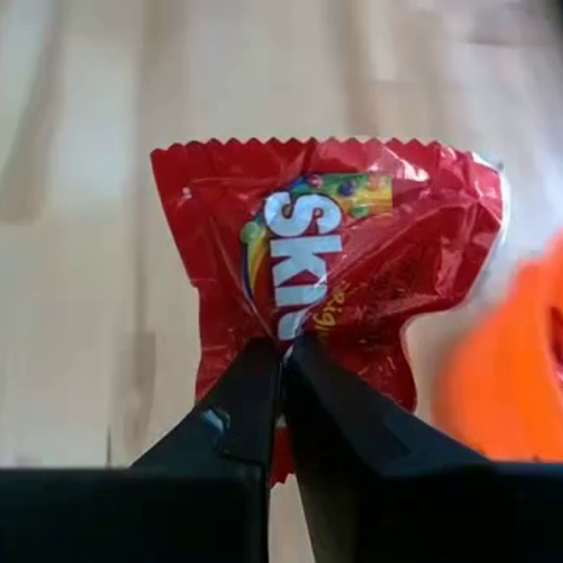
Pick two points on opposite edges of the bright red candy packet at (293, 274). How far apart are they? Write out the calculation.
Physical span ~ 6.1 cm
Opposite edges: (188, 274), (477, 274)
Span in the image = 477 - 188 = 289 px
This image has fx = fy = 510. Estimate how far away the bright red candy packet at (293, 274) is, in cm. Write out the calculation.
Distance from the camera = focal length * physical span / span in the image = 510 * 6.1 / 289 = 10.8 cm
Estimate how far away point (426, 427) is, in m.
0.068
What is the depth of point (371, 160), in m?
0.105
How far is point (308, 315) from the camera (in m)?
0.104
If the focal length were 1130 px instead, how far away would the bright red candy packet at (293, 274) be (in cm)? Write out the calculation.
Distance from the camera = focal length * physical span / span in the image = 1130 * 6.1 / 289 = 23.9 cm
